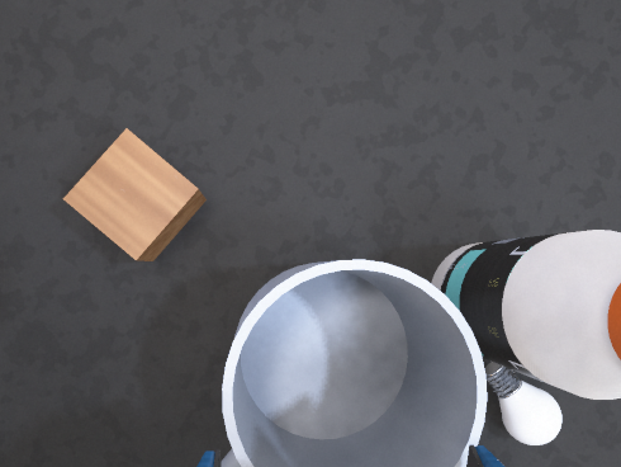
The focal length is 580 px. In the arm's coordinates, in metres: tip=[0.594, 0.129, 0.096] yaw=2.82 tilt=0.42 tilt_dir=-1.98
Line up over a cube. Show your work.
Cube: pixel (136, 198)
Going straight down, the gripper lands at: (314, 393)
Error right in the picture ≈ -0.069 m
Error up in the picture ≈ 0.080 m
Picture right, in the arm's axes = (cos(yaw), sin(yaw)) = (cos(2.82), sin(2.82)) = (-0.949, 0.316)
Picture up, in the arm's axes = (-sin(yaw), cos(yaw)) = (-0.316, -0.949)
Move = error right * picture right + error up * picture up = -0.069 * (-0.949, 0.316) + 0.080 * (-0.316, -0.949) = (0.040, -0.098) m
Target = tip + move = (0.594, 0.129) + (0.040, -0.098) = (0.634, 0.031) m
Distance to move = sqrt(0.040^2 + (-0.098)^2) = 0.106 m
Lined up to begin with (within 0.02 m)? 0.106 >= 0.02, so no
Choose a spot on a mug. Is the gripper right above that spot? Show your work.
Mug: pixel (347, 397)
Going straight down, the gripper lands at: (314, 393)
Error right in the picture ≈ 0.014 m
Error up in the picture ≈ -0.002 m
Picture right, in the arm's axes = (cos(yaw), sin(yaw)) = (cos(2.82), sin(2.82)) = (-0.949, 0.316)
Picture up, in the arm's axes = (-sin(yaw), cos(yaw)) = (-0.316, -0.949)
Move = error right * picture right + error up * picture up = 0.014 * (-0.949, 0.316) + (-0.002) * (-0.316, -0.949) = (-0.013, 0.006) m
Target = tip + move = (0.594, 0.129) + (-0.013, 0.006) = (0.581, 0.135) m
Distance to move = sqrt((-0.013)^2 + 0.006^2) = 0.014 m
Lined up (within 0.02 m)? 0.014 < 0.02, so yes
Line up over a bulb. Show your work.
Bulb: pixel (524, 406)
Going straight down, the gripper lands at: (314, 393)
Error right in the picture ≈ 0.084 m
Error up in the picture ≈ -0.003 m
Picture right, in the arm's axes = (cos(yaw), sin(yaw)) = (cos(2.82), sin(2.82)) = (-0.949, 0.316)
Picture up, in the arm's axes = (-sin(yaw), cos(yaw)) = (-0.316, -0.949)
Move = error right * picture right + error up * picture up = 0.084 * (-0.949, 0.316) + (-0.003) * (-0.316, -0.949) = (-0.079, 0.029) m
Target = tip + move = (0.594, 0.129) + (-0.079, 0.029) = (0.515, 0.158) m
Distance to move = sqrt((-0.079)^2 + 0.029^2) = 0.084 m
Lined up to begin with (within 0.02 m)? 0.084 >= 0.02, so no
